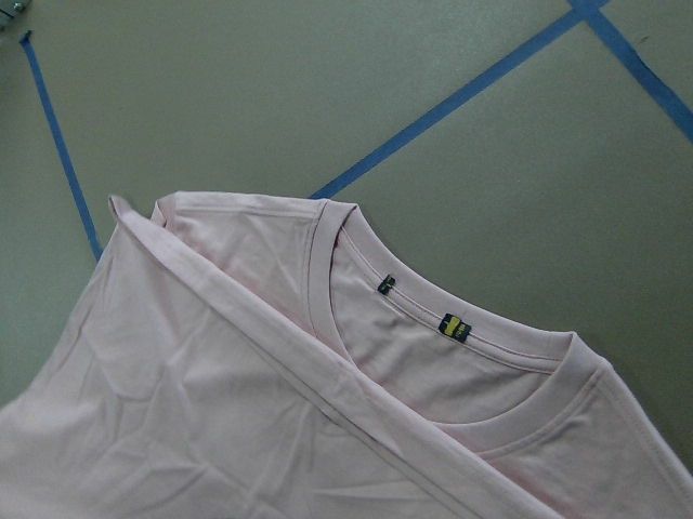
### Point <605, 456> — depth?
0.261 m

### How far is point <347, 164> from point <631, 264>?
0.185 m

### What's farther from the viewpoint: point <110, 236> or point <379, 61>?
point <110, 236>

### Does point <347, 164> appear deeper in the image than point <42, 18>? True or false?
false

